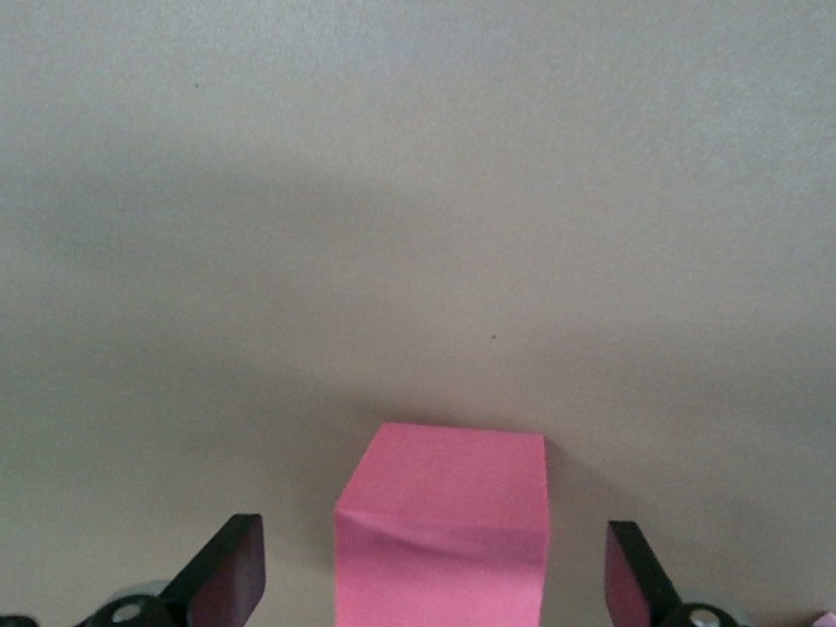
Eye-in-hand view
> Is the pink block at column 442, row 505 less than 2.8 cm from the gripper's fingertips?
Yep.
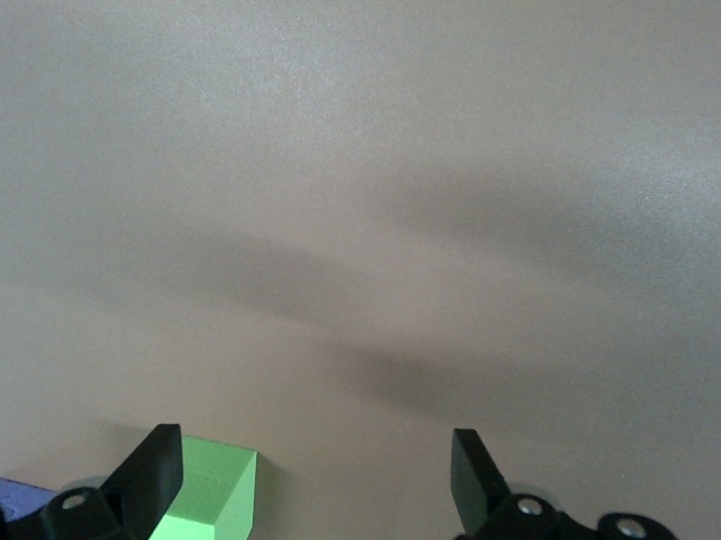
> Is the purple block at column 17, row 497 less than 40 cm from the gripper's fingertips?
Yep.
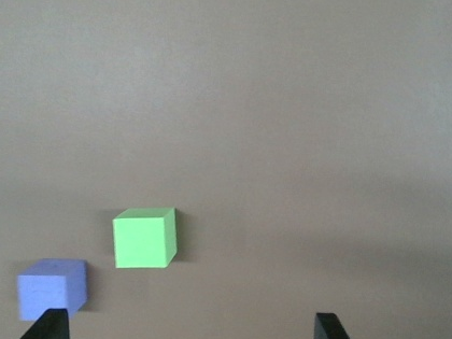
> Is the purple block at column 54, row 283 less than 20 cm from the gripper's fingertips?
Nope.
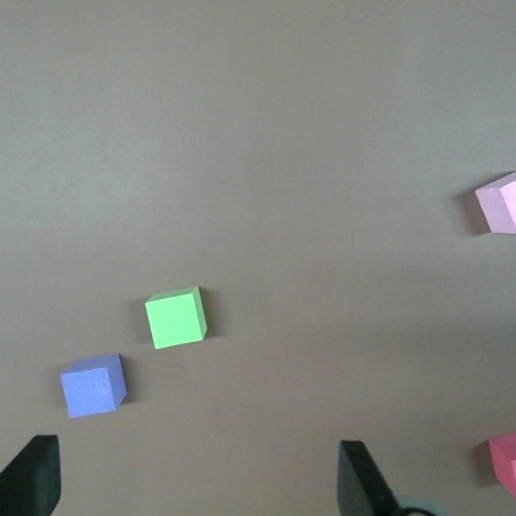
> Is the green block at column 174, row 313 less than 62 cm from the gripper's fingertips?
Yep.
